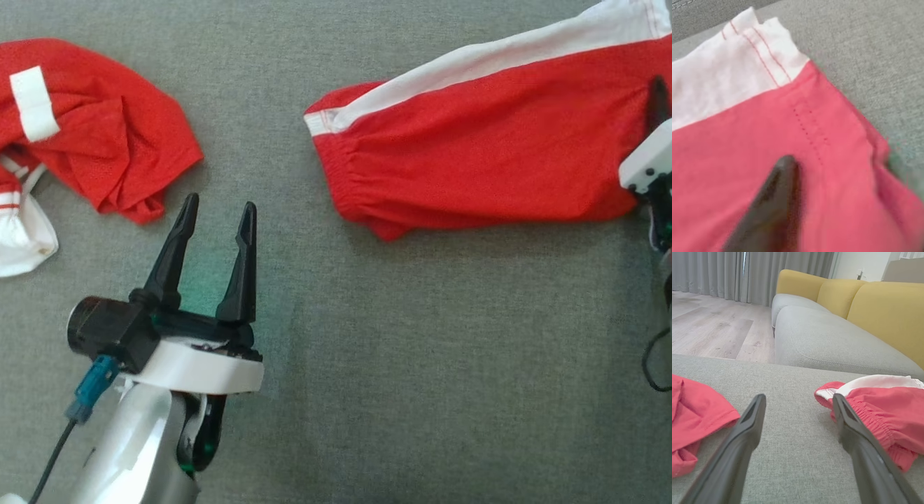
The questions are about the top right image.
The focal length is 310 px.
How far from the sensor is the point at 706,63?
0.159m

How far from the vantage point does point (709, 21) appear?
13.04 inches

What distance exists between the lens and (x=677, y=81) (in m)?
0.165

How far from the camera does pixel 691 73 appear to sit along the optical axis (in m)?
0.161

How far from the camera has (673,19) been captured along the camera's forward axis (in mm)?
338
